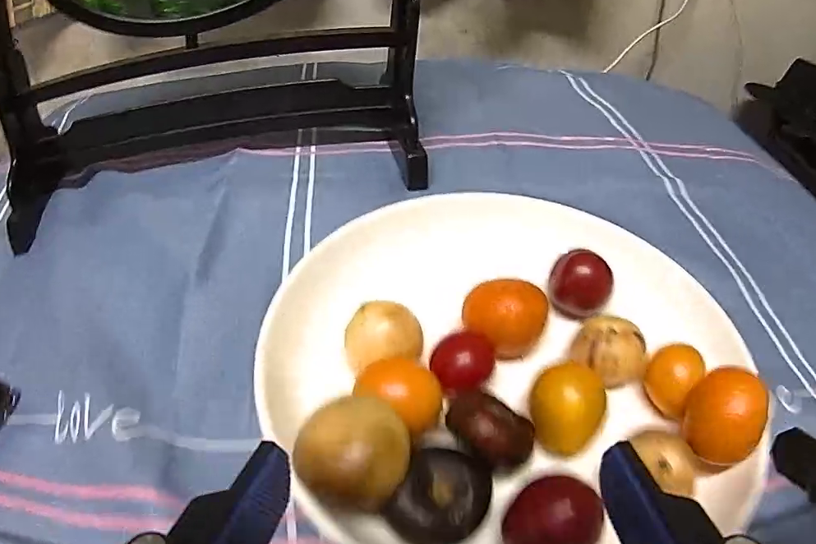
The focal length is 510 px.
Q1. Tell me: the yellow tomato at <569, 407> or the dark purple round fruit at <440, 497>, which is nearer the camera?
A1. It's the dark purple round fruit.

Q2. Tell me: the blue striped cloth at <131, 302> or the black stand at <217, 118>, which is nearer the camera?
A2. It's the blue striped cloth.

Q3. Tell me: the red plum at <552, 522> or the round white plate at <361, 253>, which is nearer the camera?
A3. It's the red plum.

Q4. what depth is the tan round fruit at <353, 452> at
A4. The tan round fruit at <353, 452> sits about 6 inches away.

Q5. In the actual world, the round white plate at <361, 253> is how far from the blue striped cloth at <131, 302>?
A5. Around 6 inches.

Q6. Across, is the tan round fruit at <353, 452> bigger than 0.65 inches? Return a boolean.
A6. true

